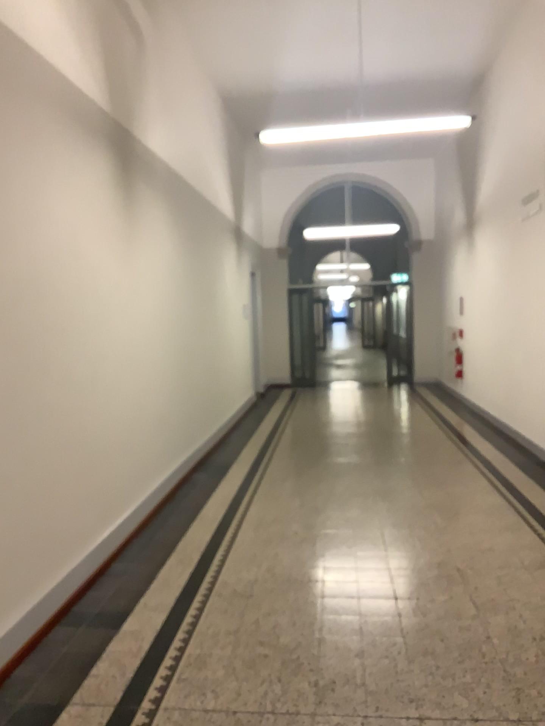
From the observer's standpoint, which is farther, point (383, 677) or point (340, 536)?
point (340, 536)

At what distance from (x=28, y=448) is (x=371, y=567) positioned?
2086 mm

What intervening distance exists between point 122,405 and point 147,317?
0.91 meters

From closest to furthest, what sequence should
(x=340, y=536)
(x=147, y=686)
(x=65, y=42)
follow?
(x=147, y=686) < (x=65, y=42) < (x=340, y=536)

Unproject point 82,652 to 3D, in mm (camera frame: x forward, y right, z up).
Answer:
(2822, -876, -1380)

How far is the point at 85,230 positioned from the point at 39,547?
1876 mm

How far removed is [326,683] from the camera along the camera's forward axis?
255cm

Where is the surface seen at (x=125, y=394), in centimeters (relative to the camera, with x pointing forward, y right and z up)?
(438, -105, -28)

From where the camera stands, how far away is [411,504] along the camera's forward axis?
15.6 feet

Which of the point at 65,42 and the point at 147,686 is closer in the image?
the point at 147,686

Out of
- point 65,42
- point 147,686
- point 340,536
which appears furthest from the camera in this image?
point 340,536

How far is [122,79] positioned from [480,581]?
4161mm

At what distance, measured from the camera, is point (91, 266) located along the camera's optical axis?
3.81 meters

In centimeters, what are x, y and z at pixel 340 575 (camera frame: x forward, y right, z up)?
(356, 41, -129)

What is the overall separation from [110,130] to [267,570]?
3125 millimetres

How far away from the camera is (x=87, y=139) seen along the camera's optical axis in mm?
3844

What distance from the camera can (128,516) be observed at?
432 centimetres

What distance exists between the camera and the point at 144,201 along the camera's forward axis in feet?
16.0

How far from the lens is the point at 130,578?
360cm

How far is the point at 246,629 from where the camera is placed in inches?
118

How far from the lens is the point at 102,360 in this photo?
394 cm

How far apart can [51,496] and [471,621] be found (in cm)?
223
